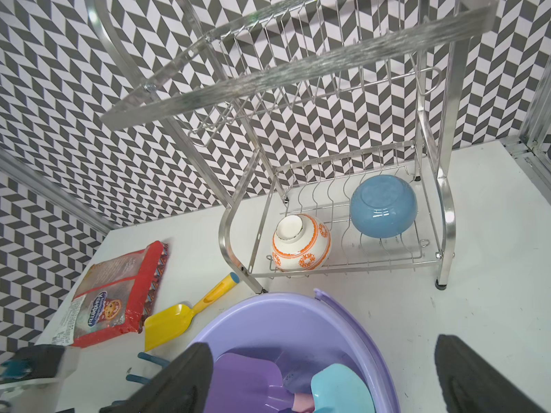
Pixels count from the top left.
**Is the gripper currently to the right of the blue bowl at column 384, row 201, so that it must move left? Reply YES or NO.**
NO

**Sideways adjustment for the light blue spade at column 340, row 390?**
Right 2.9 centimeters

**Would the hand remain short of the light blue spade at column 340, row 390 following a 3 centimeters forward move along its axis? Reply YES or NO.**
YES

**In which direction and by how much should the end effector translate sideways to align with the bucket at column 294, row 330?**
Left 1.9 centimeters

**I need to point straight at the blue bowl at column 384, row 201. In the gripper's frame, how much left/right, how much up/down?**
Right 11.4 centimeters; down 5.3 centimeters

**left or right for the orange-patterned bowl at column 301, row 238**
Left

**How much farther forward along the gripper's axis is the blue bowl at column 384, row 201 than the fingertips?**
~27.3 centimeters

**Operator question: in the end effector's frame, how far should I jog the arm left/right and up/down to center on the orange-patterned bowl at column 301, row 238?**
Left 1.5 centimeters; down 10.4 centimeters

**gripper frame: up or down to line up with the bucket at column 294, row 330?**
Down

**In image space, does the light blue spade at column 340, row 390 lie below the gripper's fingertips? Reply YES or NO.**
YES

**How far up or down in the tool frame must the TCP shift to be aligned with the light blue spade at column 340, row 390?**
Down 16.2 centimeters

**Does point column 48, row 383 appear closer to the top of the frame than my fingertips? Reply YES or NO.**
NO

